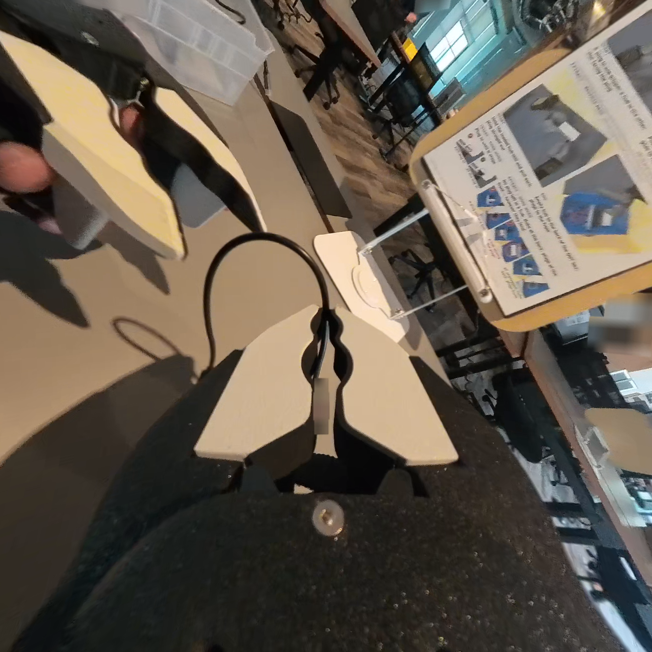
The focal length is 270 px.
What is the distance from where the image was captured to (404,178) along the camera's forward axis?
4.087 metres

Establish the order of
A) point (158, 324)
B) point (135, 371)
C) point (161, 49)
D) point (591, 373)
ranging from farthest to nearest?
point (591, 373) → point (161, 49) → point (158, 324) → point (135, 371)

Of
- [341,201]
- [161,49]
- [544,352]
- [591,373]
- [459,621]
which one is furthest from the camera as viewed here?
[591,373]

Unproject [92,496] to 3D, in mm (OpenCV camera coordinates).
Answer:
(-145, 106, 170)

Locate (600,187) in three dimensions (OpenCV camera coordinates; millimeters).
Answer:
(355, -179, 354)

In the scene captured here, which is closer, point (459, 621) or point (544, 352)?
point (459, 621)

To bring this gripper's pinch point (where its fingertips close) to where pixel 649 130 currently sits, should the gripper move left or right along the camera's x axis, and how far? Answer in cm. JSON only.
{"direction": "right", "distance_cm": 39.0}

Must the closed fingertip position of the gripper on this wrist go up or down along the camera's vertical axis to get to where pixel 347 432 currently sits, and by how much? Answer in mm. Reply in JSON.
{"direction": "down", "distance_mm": 36}

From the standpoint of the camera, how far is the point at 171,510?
0.054m

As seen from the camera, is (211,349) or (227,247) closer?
(227,247)

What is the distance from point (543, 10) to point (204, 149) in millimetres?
8403

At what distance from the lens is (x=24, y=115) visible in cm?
9.3

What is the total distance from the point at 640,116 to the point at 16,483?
0.676m

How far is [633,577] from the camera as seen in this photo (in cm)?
149.0

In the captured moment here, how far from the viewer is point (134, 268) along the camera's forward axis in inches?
9.42

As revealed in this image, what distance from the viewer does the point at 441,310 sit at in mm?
2993

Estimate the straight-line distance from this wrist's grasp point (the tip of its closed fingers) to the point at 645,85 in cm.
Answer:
50.9

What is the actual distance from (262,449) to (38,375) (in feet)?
0.658

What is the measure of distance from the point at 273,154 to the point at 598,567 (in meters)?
3.112

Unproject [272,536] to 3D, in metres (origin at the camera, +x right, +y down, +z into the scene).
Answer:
(-0.009, 0.036, 0.047)

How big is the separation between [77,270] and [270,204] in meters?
0.262

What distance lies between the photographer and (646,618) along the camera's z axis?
1.373 metres

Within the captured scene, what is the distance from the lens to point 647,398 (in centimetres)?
325.9

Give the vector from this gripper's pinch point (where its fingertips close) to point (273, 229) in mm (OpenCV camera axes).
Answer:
(-75, -128, 243)

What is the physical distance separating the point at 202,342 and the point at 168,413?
19.7cm

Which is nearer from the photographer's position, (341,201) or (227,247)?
(227,247)

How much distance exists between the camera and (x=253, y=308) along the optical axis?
12.21 inches
